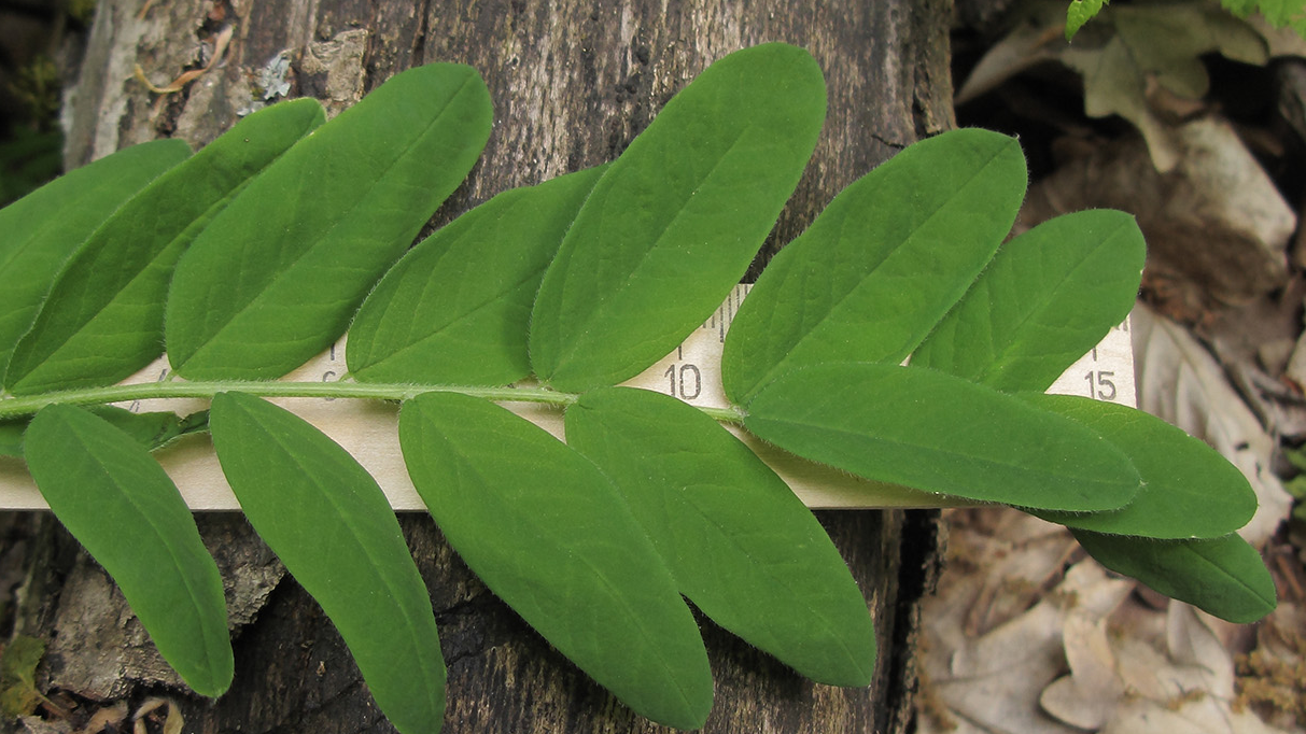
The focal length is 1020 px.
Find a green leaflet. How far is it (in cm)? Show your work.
Position in the image: (941, 438)
Endpoints: (755, 399), (1137, 480)
Size in pixels = √((1137 - 755)² + (480 - 399)²) = 390 px
Actual size ≈ 4.6 cm
Distance = focal length × actual size / size in pixels = 1020 × 4.6 / 390 = 12.0 cm
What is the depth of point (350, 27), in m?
0.154
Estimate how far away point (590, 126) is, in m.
0.150
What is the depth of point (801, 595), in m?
0.122
